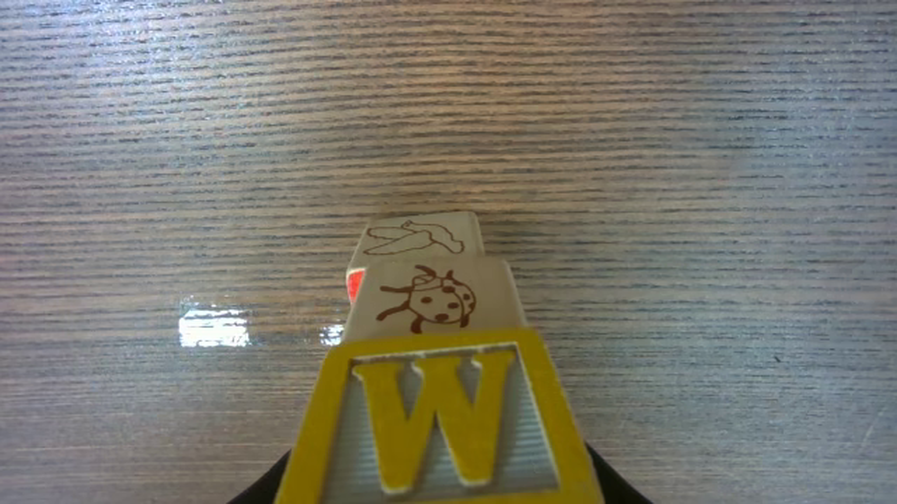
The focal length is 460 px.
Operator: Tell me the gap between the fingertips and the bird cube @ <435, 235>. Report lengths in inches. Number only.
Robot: 1.6
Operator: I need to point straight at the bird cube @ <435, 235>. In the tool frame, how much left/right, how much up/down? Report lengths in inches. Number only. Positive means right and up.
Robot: -0.1, 1.2
